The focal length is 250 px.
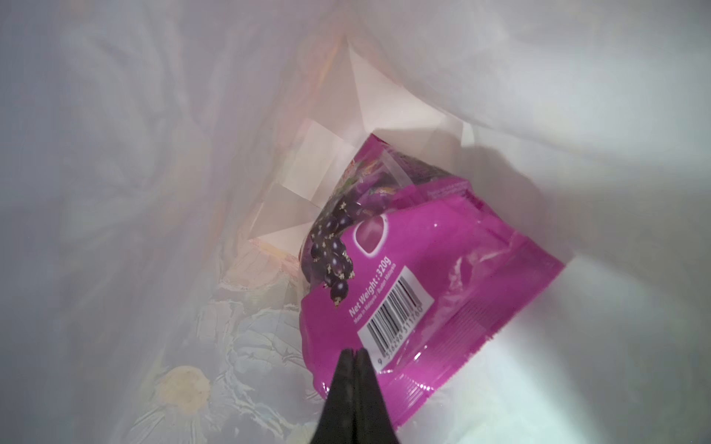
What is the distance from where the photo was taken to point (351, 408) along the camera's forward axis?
67mm

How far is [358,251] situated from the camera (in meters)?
0.163

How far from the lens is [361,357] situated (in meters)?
0.088

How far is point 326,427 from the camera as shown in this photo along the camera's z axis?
61 mm

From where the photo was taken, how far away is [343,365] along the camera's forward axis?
0.083m
